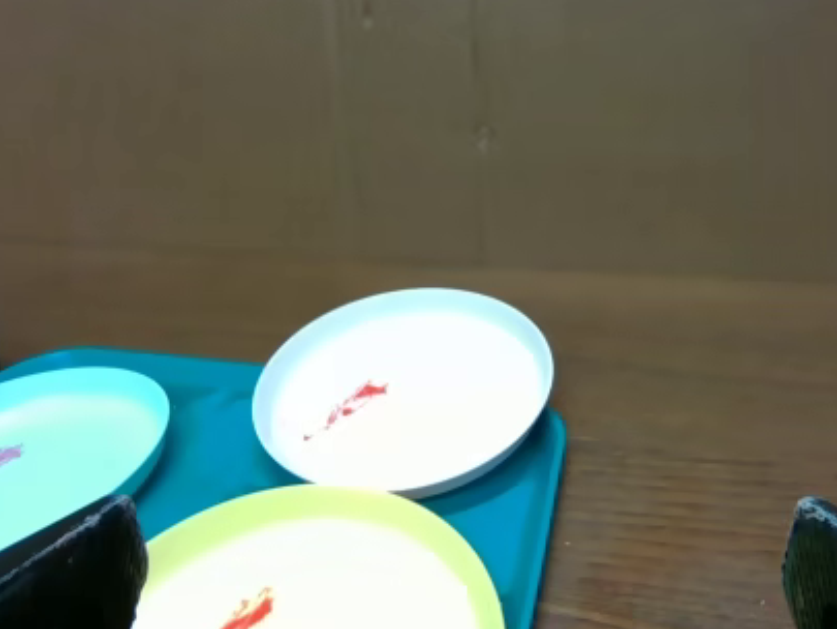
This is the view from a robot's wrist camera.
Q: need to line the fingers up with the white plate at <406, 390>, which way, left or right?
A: Pretty sure it's left.
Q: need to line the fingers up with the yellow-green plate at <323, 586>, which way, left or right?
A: Pretty sure it's left.
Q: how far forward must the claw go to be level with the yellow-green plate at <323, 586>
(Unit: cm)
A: Close to 15.2 cm.
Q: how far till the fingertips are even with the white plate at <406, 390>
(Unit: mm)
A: Approx. 297 mm.
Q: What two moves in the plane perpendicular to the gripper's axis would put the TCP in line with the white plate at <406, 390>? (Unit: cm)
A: Aligning the claw with the white plate at <406, 390> in the gripper's own frame takes 3.8 cm to the left and 16.6 cm down.
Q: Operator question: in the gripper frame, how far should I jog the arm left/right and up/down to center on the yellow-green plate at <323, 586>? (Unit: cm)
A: Move the gripper 6.4 cm to the left and 18.0 cm down.
